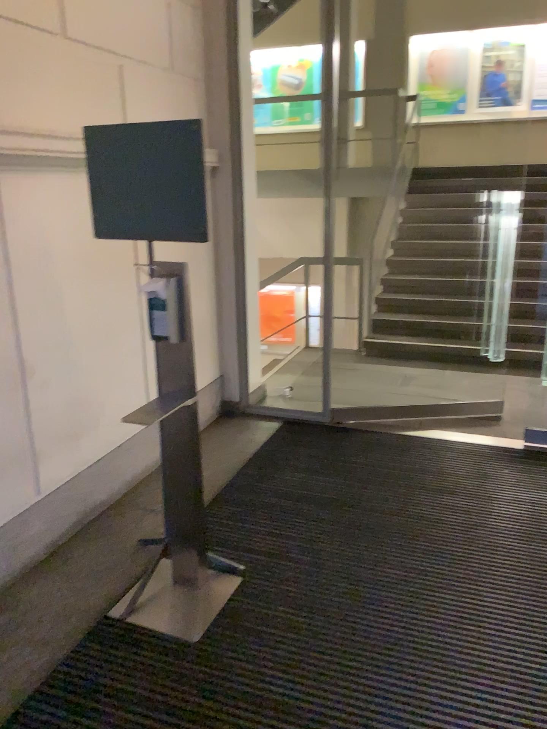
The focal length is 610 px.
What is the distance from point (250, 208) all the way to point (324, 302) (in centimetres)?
91

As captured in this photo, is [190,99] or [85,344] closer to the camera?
[85,344]

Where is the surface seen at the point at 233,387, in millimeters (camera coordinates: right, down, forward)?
(-285, 227, 4453)

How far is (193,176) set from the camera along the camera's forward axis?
86.1 inches

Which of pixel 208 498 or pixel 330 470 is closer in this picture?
pixel 208 498

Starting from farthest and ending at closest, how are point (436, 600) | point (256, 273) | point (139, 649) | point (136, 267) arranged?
point (256, 273) → point (136, 267) → point (436, 600) → point (139, 649)

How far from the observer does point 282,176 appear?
4176mm

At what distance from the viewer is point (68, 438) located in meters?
2.81

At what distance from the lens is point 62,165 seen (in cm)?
256

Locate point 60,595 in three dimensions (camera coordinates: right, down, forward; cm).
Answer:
(-86, 97, 246)

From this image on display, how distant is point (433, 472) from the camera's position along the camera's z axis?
347 centimetres

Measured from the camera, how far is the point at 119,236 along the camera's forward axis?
2234mm

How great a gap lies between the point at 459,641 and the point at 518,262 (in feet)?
8.79

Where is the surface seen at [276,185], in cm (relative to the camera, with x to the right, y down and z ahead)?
(3, -119, 419)

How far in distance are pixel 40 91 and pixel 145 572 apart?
6.64 feet

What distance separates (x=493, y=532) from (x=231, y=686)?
148cm

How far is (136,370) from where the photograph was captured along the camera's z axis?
132 inches

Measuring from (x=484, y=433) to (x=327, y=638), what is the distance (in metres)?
2.25

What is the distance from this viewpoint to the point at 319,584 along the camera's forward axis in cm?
252

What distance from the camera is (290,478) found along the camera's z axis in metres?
3.44

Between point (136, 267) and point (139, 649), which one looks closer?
point (139, 649)

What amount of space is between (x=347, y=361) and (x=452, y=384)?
31.4 inches

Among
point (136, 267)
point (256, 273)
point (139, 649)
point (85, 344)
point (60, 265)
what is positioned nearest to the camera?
point (139, 649)
